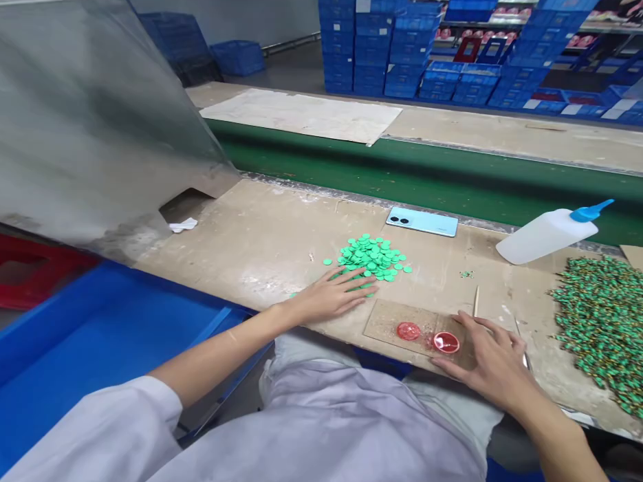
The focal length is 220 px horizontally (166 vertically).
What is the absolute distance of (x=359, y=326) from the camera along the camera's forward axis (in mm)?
374

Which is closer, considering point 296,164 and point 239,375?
point 296,164

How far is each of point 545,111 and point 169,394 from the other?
12.212 ft

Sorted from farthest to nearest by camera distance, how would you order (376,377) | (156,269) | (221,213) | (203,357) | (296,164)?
(296,164)
(221,213)
(156,269)
(376,377)
(203,357)

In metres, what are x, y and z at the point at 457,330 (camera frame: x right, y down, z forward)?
(0.233, 0.202, 0.335)

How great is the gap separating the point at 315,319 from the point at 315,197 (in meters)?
0.407

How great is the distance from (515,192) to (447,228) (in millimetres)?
292

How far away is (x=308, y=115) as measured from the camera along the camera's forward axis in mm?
918

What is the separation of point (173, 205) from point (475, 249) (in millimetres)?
773

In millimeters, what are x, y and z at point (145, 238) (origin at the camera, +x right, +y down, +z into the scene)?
(-385, -7, 536)

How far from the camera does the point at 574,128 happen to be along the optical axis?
2.413 feet

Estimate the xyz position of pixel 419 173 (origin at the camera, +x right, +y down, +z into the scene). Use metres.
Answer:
(0.300, -0.272, 0.622)

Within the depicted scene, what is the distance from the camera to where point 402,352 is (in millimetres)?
331

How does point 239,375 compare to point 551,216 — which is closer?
point 551,216

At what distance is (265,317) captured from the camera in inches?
13.53

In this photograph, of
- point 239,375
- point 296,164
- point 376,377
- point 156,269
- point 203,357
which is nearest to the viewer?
point 203,357

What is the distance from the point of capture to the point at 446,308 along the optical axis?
36.3 cm

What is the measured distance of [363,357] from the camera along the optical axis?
54.3 cm

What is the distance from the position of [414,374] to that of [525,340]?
299 millimetres

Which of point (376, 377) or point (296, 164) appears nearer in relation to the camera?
point (376, 377)

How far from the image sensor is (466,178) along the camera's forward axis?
23.26 inches

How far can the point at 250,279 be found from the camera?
46.7 centimetres

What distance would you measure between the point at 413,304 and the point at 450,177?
51.0 cm
